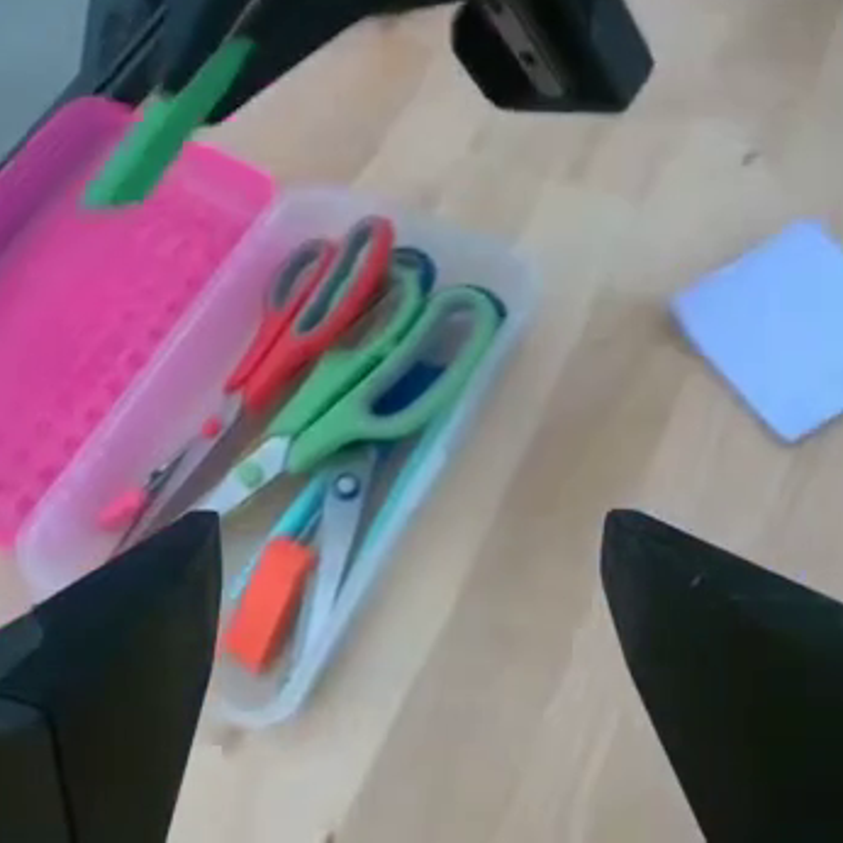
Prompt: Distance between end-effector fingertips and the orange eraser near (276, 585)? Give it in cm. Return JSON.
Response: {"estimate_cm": 19.9}

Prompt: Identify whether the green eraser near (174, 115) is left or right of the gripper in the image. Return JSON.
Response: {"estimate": "left"}

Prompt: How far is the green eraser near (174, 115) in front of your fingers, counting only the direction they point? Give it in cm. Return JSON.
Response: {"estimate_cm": 8.3}

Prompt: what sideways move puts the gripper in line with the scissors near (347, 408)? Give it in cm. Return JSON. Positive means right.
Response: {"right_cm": -1.0}

